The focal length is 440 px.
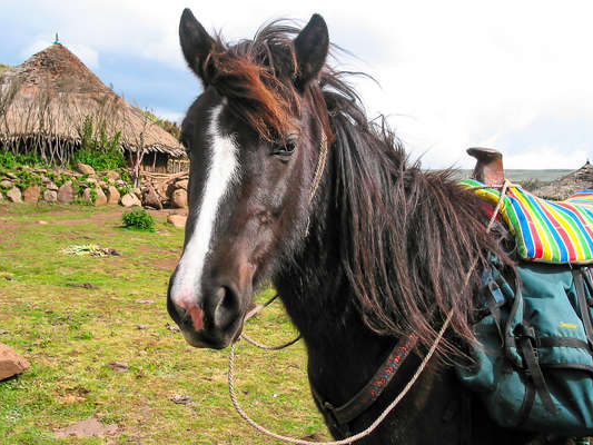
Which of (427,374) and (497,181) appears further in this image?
(497,181)

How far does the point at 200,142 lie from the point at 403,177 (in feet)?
2.79

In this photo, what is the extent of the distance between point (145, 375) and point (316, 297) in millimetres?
3614

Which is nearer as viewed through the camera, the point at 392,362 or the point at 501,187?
the point at 392,362

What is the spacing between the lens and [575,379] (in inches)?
63.1

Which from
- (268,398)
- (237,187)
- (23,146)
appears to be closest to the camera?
(237,187)

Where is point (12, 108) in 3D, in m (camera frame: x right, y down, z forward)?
(-12.44, -5.00, 19.41)

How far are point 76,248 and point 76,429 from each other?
725 cm

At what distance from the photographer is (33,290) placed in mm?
7147

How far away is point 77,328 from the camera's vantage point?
5.70 m

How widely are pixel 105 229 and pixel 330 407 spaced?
41.8 feet

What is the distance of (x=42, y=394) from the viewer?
409cm

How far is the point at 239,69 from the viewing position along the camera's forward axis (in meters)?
1.48

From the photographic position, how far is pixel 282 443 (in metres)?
3.70

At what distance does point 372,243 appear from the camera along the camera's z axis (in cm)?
166

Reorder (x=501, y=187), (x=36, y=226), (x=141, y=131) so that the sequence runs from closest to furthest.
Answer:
(x=501, y=187)
(x=36, y=226)
(x=141, y=131)

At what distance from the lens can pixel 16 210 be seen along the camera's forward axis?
49.5 ft

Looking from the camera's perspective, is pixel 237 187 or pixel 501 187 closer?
pixel 237 187

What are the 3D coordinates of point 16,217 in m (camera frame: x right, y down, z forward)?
(-8.92, -0.16, 14.08)

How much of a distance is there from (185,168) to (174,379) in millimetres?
22321

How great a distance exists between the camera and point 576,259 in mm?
1776

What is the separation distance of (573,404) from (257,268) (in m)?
1.24

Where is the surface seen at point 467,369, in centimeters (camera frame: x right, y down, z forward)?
(63, 54, 162)
